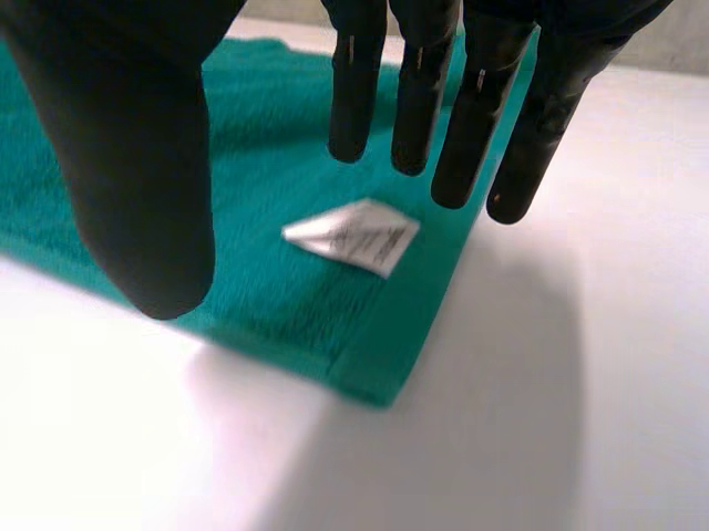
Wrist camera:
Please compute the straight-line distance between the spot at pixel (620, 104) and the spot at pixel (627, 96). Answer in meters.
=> Approximately 0.03 m.
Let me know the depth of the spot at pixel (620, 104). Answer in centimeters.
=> Approximately 47 cm.
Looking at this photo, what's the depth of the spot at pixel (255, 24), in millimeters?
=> Approximately 714 mm.
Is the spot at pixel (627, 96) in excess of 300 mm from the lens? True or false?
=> True.
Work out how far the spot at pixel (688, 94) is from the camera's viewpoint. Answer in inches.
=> Approximately 19 in.
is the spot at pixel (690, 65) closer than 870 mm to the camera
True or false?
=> True.
